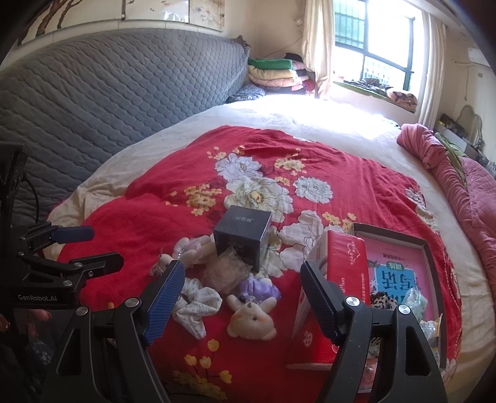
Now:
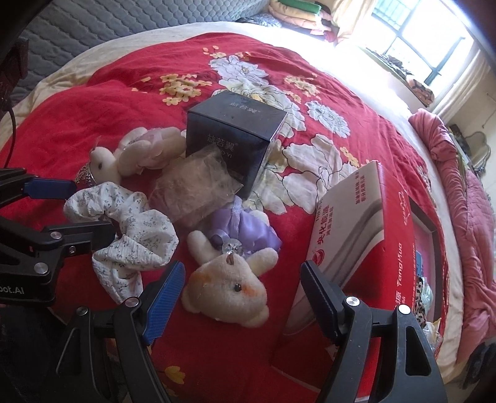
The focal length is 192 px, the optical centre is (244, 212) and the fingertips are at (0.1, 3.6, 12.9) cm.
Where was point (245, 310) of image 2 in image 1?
[261, 330]
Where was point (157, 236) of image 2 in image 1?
[211, 299]
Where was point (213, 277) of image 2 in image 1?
[241, 315]
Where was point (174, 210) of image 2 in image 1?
[217, 286]
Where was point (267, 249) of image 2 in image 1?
[270, 298]
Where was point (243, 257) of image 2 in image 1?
[256, 304]
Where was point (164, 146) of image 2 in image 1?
[204, 250]
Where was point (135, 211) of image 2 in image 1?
[196, 288]
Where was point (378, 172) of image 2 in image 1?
[328, 238]
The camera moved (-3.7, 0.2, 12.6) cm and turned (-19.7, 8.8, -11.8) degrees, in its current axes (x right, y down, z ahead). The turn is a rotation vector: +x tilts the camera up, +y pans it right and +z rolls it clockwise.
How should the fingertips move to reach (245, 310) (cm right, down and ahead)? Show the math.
In image 1: (261, 330)
Lens distortion: too large to triangulate
Depth by eye ≈ 11.3 cm
Right of the camera ≈ 0.0 cm
Down from the camera ≈ 6.3 cm
From the fingertips = (right, down, depth) - fingertips = (0.0, 6.3, 11.3) - (0.1, 3.6, 12.9) = (-0.1, 2.7, -1.6) cm
Would the fingertips close on that exact spot? no
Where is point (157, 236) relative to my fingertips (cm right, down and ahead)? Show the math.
In image 1: (211, 299)
Lens distortion: too large to triangulate
Depth by eye ≈ 11.1 cm
Right of the camera ≈ -5.4 cm
Down from the camera ≈ 1.5 cm
From the fingertips = (right, down, depth) - fingertips = (-5.4, 1.5, 11.1) - (0.1, 3.6, 12.9) = (-5.5, -2.1, -1.8) cm
Would the fingertips close on that exact spot? no
